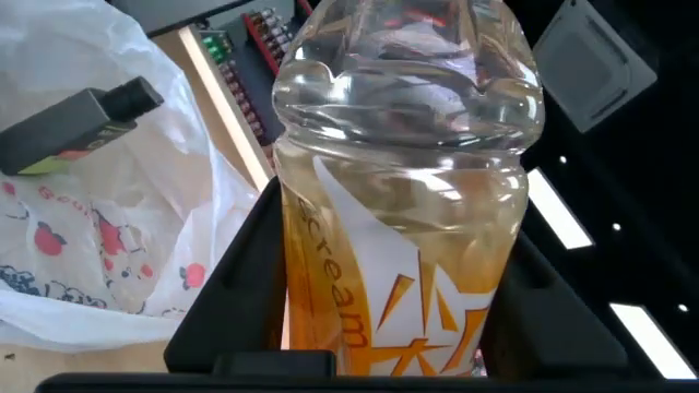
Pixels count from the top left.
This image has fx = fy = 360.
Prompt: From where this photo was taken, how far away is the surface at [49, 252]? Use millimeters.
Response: 318 millimeters

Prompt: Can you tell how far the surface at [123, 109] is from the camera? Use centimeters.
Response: 34.1 centimeters

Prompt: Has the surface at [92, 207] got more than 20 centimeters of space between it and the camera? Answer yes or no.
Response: Yes

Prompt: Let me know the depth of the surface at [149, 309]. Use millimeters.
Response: 360 millimeters

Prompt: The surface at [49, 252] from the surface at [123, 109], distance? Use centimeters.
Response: 14.4 centimeters

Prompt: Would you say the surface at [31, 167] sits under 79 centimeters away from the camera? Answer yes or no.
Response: Yes

